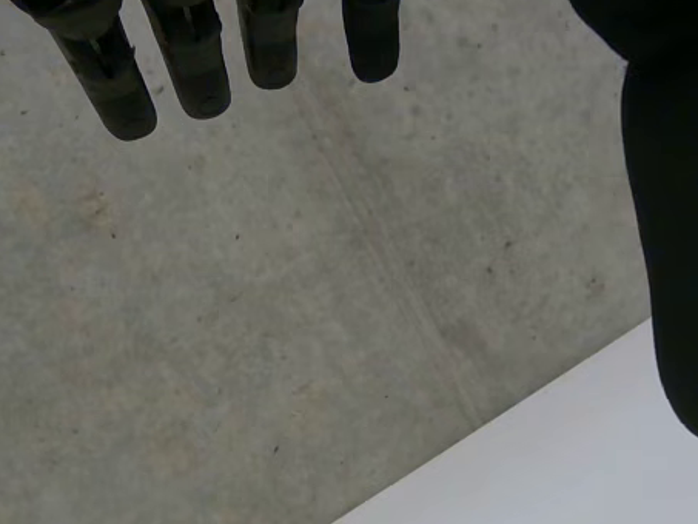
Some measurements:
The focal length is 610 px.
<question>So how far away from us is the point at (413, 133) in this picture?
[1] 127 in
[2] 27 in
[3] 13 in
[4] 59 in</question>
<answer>[2]</answer>
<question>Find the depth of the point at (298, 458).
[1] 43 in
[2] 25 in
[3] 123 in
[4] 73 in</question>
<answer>[2]</answer>
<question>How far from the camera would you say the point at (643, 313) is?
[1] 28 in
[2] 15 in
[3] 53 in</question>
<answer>[1]</answer>
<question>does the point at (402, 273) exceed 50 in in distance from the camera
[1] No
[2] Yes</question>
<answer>[1]</answer>
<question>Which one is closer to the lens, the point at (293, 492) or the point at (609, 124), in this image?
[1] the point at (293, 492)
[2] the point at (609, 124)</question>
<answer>[1]</answer>
